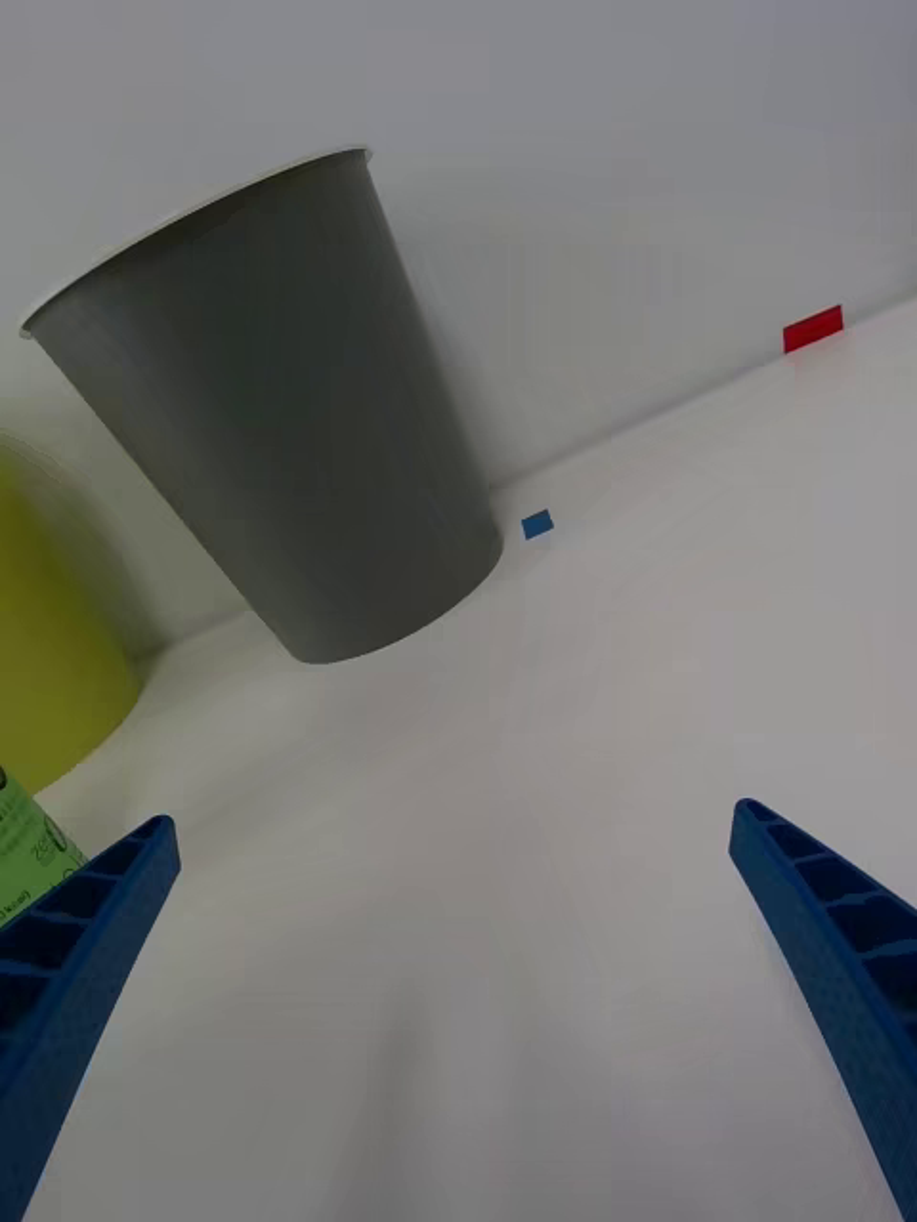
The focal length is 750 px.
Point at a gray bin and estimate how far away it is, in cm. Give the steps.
Location: (287, 421)
Edges: (181, 216), (387, 647)
Size in the image = sqrt((387 - 181)^2 + (647 - 216)^2) = 478 px
Physical size ≈ 23.1 cm
Depth = focal length * physical size / size in the image = 750 * 23.1 / 478 = 36.2 cm
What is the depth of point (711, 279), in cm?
52.9
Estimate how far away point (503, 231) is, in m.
0.505
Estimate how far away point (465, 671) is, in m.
0.358
